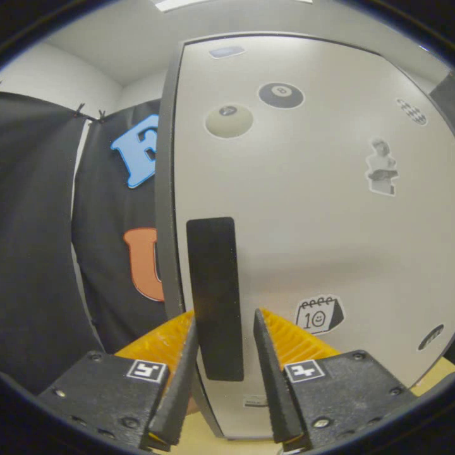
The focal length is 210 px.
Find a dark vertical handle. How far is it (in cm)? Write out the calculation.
Location: (215, 297)
Edges: (193, 302), (239, 298)
Span in the image = sqrt((239 - 193)**2 + (302 - 298)**2) = 46 px
Real span ~ 2.8 cm
Distance = focal length * real span / span in the image = 210 * 2.8 / 46 = 12.8 cm
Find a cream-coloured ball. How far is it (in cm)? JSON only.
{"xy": [229, 120], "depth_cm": 16.1}
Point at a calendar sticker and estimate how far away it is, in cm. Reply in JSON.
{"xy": [318, 314], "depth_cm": 14.7}
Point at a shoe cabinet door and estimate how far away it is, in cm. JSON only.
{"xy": [320, 240], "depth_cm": 15.0}
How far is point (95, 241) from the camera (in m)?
0.787
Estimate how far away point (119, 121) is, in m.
0.826
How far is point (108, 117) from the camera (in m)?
0.855
